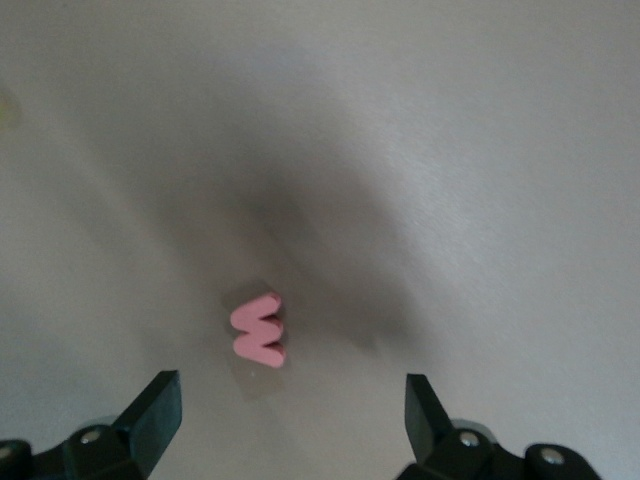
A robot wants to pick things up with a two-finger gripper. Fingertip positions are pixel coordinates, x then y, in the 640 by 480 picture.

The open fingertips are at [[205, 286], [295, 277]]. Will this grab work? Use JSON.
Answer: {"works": false, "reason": "slips"}

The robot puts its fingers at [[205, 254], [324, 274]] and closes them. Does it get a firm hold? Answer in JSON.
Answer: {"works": false, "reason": "misses"}

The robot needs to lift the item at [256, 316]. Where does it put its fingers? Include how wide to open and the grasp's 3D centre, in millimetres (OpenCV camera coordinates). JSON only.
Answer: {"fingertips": [[214, 328], [305, 326]], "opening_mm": 47, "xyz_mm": [-32, 43, 196]}

